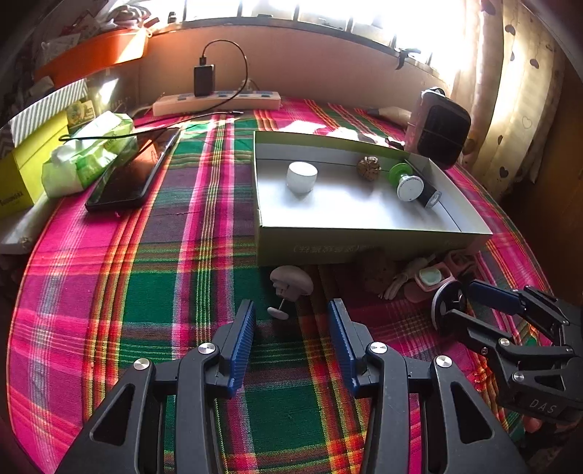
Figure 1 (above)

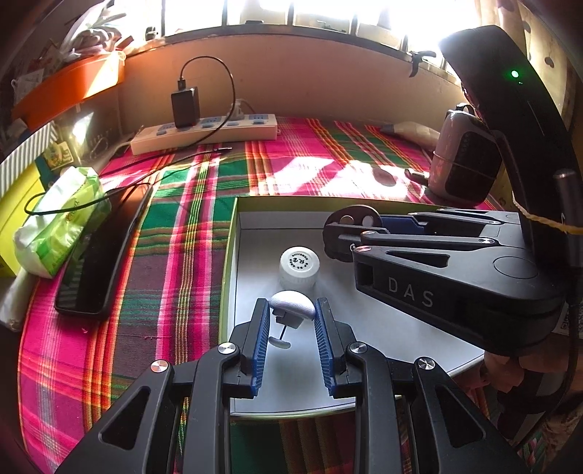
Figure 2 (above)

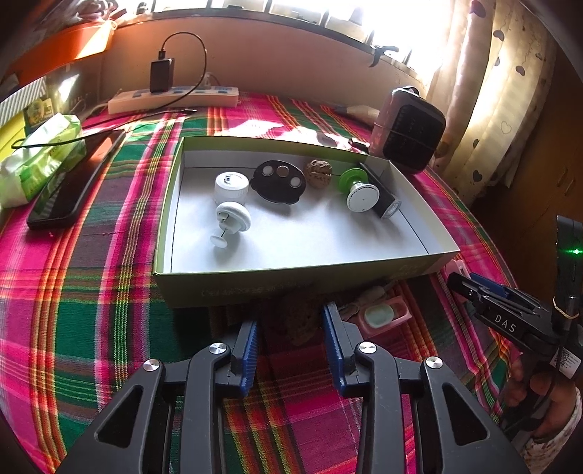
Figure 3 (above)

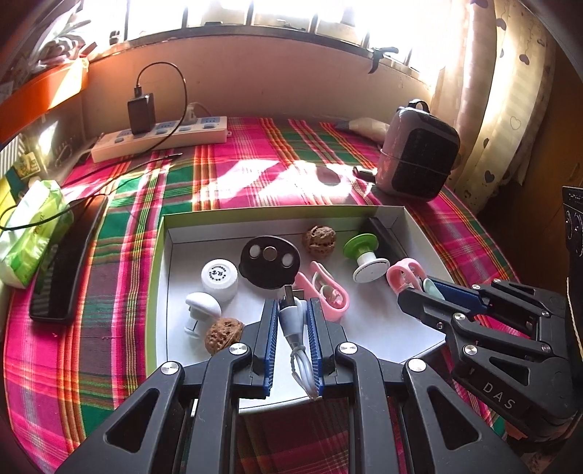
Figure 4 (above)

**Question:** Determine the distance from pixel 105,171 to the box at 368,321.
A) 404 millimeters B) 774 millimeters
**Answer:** A

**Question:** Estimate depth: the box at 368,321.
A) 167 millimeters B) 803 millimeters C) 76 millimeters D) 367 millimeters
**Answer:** A

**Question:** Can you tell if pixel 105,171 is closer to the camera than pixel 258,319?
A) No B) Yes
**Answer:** A

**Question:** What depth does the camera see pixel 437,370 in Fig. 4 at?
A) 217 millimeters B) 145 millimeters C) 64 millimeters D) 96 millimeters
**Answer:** B

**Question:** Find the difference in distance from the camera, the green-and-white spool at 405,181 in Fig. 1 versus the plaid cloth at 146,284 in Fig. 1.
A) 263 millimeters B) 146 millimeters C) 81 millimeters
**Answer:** C

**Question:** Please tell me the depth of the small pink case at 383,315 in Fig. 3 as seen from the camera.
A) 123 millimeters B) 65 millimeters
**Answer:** A

